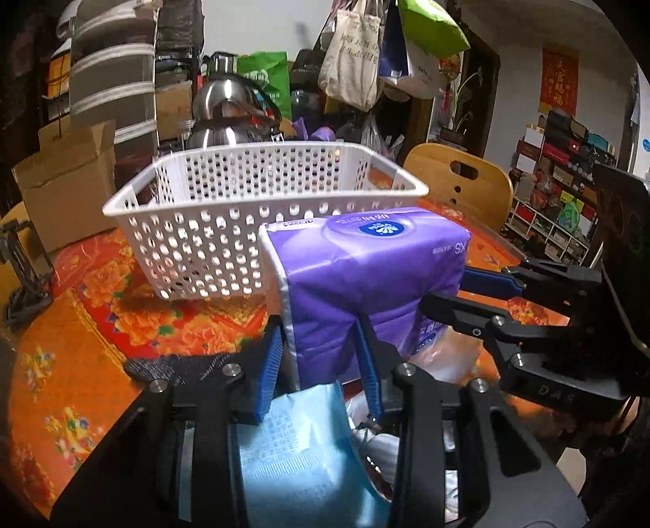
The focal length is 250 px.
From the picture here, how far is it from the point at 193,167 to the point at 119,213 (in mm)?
202

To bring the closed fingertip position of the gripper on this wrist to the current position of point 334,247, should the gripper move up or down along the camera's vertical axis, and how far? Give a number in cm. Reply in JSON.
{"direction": "up", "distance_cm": 3.9}

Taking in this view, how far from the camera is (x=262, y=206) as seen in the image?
0.185 metres

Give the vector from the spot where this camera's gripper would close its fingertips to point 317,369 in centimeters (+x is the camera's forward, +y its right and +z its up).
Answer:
(-0.7, 0.0, -2.5)

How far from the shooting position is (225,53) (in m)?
0.920

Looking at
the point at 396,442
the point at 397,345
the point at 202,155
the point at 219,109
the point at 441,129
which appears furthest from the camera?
the point at 441,129

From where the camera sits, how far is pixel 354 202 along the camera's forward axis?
0.662ft

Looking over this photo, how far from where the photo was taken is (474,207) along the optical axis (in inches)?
26.92

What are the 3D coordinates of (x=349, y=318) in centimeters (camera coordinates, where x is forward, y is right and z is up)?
(11.8, 1.5, -3.0)

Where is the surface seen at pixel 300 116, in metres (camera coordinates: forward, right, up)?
(1.086, -0.087, 0.688)

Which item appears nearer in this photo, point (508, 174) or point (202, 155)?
point (202, 155)

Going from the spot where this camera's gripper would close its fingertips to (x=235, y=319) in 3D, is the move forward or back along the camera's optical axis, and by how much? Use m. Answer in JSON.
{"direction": "forward", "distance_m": 0.107}

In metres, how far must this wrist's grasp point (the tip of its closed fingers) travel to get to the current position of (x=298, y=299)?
0.032

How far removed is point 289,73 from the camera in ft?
3.354

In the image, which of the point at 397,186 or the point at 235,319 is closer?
the point at 235,319

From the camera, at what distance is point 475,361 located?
0.172 metres

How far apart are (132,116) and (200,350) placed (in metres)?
0.535

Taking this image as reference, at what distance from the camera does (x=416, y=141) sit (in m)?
1.970

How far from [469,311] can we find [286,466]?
122 millimetres

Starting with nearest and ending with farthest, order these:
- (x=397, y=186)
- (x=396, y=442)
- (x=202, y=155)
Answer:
(x=396, y=442) < (x=397, y=186) < (x=202, y=155)

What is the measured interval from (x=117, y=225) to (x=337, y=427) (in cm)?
49.3

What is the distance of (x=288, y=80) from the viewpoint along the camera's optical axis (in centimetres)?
97.5

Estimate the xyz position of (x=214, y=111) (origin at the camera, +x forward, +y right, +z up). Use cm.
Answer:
(36.7, -18.7, 26.1)

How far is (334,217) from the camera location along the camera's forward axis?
14.5cm

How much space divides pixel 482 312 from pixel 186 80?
3.576ft

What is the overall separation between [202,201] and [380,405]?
0.174 meters

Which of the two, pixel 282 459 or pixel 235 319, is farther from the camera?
pixel 235 319
